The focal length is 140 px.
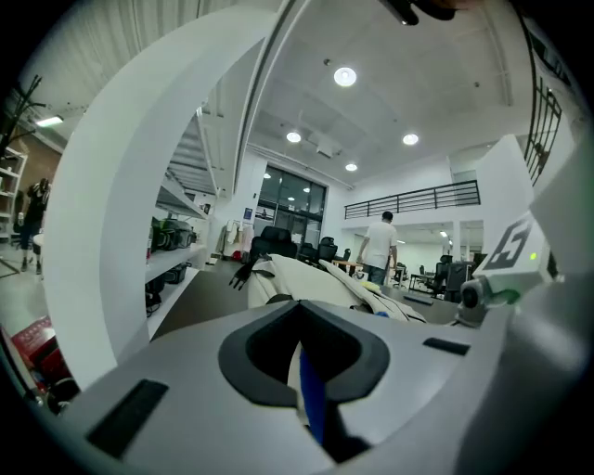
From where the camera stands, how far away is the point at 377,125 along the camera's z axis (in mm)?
3949

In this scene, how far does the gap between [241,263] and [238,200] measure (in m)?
2.408

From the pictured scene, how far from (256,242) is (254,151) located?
541.4cm

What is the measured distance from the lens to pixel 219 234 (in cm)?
480.3

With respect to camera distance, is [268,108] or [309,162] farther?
[309,162]

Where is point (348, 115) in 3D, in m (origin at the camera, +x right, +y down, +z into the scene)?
(1.816, -4.171, 3.953)

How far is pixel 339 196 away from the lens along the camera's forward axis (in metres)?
7.208

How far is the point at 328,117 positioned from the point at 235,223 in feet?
17.191

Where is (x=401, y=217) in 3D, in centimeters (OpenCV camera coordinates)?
(396.5, -56.8, 461.1)

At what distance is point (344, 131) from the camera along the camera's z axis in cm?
465.8

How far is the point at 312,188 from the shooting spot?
22.553 ft

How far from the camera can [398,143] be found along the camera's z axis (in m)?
4.279

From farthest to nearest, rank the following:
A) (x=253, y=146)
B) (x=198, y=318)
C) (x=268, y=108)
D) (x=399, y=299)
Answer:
(x=253, y=146), (x=268, y=108), (x=399, y=299), (x=198, y=318)

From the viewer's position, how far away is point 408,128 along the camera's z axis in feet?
11.434

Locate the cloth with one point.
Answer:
(311, 407)

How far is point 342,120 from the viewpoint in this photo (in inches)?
165.46

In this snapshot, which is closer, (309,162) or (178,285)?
(178,285)

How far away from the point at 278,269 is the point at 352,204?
7310 mm
